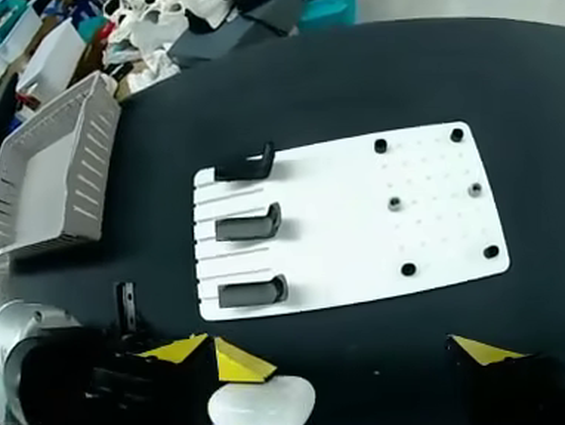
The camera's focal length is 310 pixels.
sensor-to-spot at pixel (x=425, y=216) distance ... 10 inches
the spot at pixel (x=303, y=145) range from camera ... 13 inches
the spot at pixel (x=277, y=328) camera depth ... 11 inches
the spot at pixel (x=89, y=261) camera range ... 14 inches
